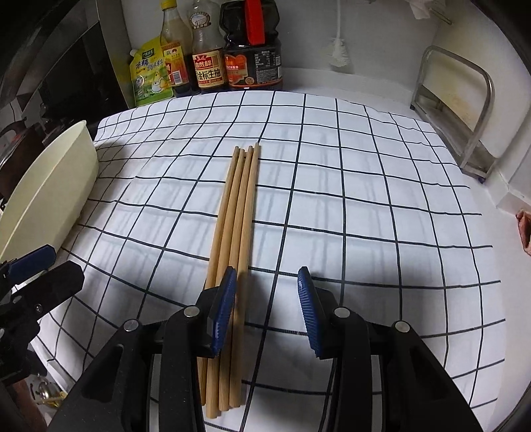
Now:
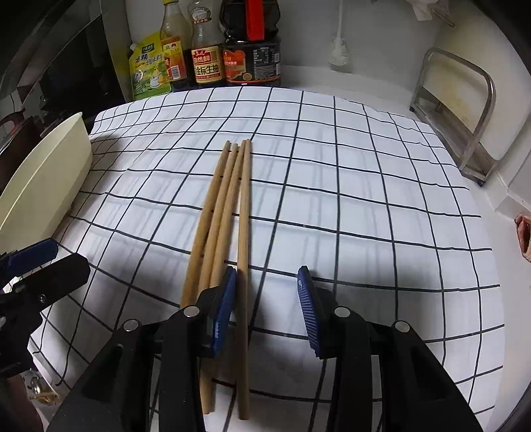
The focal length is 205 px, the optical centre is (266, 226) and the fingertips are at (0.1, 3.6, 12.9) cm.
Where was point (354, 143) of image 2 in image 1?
[357, 145]
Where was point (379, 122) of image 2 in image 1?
[381, 123]
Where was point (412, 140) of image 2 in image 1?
[413, 140]
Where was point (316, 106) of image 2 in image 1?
[319, 109]
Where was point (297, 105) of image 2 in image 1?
[300, 108]
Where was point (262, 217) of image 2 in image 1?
[272, 222]
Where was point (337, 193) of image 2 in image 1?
[342, 196]
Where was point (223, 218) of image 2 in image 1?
[235, 223]
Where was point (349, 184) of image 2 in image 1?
[353, 187]
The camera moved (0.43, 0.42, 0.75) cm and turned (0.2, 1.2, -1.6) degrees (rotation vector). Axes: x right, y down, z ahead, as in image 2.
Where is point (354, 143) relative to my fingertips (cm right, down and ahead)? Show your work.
Match in image 1: (357, 145)
Lens distortion: too large to triangulate
Depth ≈ 20.8 cm
Right of the camera ≈ 10.2 cm
Down from the camera ≈ -9.7 cm
Offset = (right, down, depth) - fingertips = (10.2, -9.7, 20.8) - (0.1, 3.6, 12.9) = (10.1, -13.3, 7.9) cm
Between the fingers? no
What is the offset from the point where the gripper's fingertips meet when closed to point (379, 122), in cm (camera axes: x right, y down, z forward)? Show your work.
Match in image 1: (381, 123)
Lens distortion: too large to triangulate
Depth ≈ 22.8 cm
Right of the camera ≈ 15.9 cm
Down from the camera ≈ -14.6 cm
Offset = (right, down, depth) - fingertips = (15.9, -14.6, 22.8) - (0.1, 3.6, 12.9) = (15.8, -18.2, 9.9) cm
Between the fingers? no
